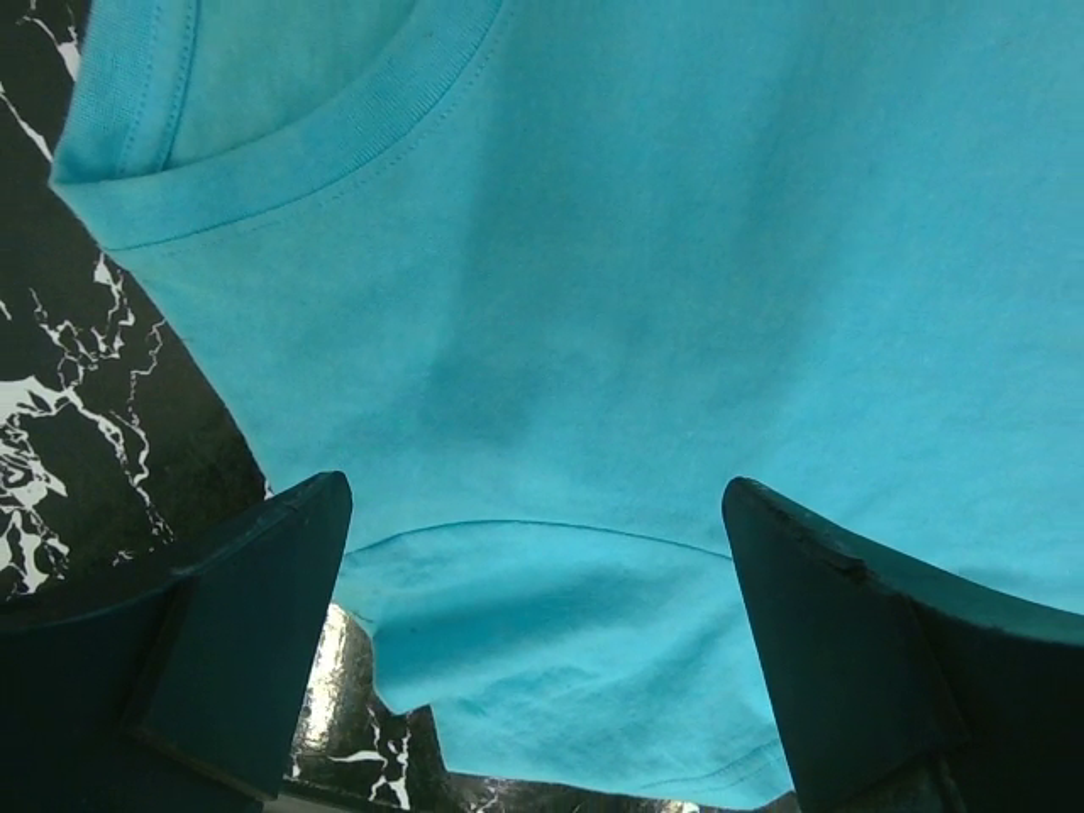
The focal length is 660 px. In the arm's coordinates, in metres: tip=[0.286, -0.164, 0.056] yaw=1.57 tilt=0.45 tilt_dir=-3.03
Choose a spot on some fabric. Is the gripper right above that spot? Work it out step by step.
Fabric: pixel (547, 270)
Spot straight below the gripper: (546, 414)
Gap right in the picture: about -0.001 m
Gap up in the picture: about 0.042 m
Picture right, in the arm's axes = (cos(yaw), sin(yaw)) = (cos(1.57), sin(1.57)) = (0.001, 1.000)
Picture up, in the arm's axes = (-sin(yaw), cos(yaw)) = (-1.000, 0.001)
Move = gap right * picture right + gap up * picture up = -0.001 * (0.001, 1.000) + 0.042 * (-1.000, 0.001) = (-0.042, -0.001) m
Target = tip + move = (0.286, -0.164) + (-0.042, -0.001) = (0.244, -0.165) m
Distance to move = sqrt((-0.042)^2 + (-0.001)^2) = 0.042 m
Lined up (within 0.02 m)? 0.042 >= 0.02, so no
